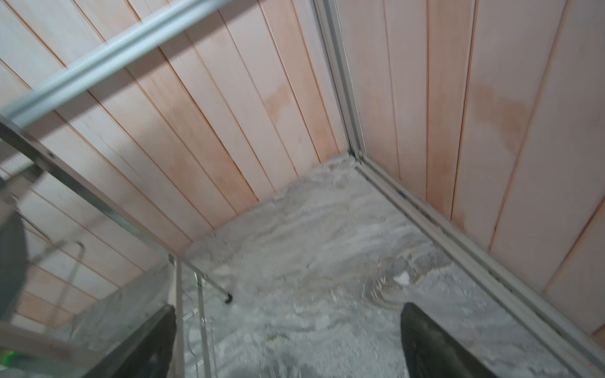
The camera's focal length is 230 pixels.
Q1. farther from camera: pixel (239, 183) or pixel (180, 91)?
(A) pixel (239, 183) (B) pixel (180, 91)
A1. (A) pixel (239, 183)

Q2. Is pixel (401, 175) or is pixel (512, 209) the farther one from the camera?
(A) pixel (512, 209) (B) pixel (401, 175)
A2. (B) pixel (401, 175)

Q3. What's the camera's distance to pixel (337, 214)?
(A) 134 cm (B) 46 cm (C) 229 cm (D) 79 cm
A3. (B) 46 cm

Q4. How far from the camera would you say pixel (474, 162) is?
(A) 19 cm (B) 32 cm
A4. (B) 32 cm

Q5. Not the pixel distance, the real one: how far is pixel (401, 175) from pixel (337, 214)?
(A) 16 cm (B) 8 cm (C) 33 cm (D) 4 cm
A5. (A) 16 cm

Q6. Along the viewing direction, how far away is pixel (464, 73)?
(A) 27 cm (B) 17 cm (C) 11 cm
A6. (A) 27 cm

